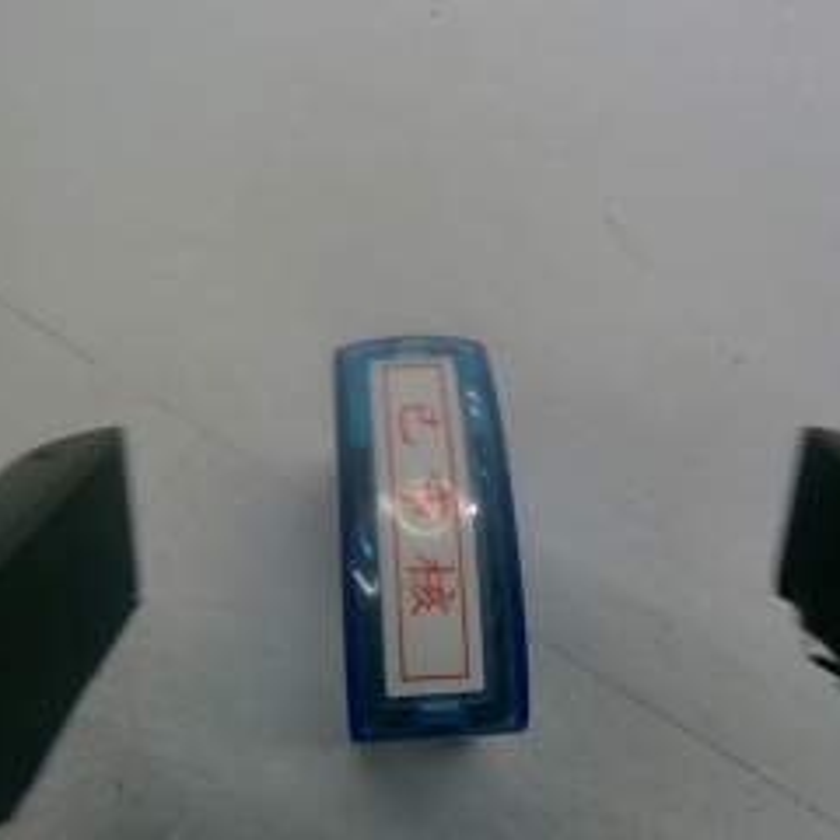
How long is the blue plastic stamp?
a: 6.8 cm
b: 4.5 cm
b
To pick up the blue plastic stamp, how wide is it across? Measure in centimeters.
1.9 cm
